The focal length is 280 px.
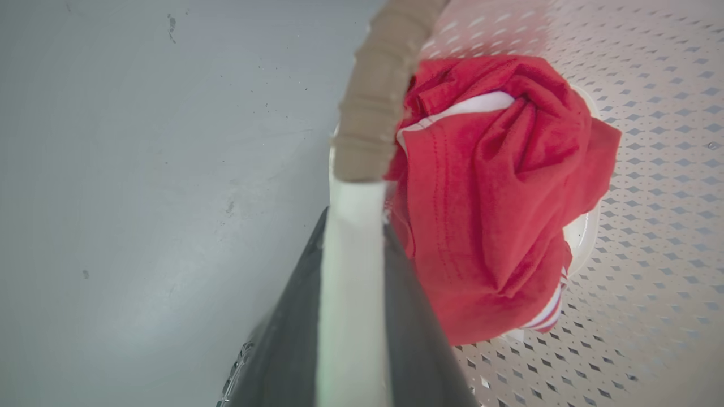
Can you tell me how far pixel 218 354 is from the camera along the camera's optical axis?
0.445 m

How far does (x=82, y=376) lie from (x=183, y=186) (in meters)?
0.350

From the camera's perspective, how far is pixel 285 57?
16.84 inches

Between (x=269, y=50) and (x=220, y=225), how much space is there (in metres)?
0.284

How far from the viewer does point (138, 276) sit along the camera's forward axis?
1.360ft

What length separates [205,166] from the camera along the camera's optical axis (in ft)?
1.381

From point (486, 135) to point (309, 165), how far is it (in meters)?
0.342

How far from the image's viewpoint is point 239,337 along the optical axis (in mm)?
453

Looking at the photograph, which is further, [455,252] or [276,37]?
[276,37]

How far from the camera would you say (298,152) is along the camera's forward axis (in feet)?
1.452

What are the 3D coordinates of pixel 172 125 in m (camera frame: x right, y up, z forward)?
(-0.282, 0.105, 0.409)

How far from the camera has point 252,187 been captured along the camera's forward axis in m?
0.436

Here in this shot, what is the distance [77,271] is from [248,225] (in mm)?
266

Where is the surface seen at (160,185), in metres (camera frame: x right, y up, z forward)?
(-0.302, 0.015, 0.412)

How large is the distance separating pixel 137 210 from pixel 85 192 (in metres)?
0.079

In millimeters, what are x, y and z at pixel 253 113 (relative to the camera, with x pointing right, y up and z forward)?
(-167, 126, 428)

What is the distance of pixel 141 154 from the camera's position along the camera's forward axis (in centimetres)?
40.5

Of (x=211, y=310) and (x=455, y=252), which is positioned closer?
(x=455, y=252)

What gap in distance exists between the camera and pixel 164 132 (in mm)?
408

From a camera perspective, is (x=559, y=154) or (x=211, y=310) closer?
(x=559, y=154)

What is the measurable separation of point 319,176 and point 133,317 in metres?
0.365
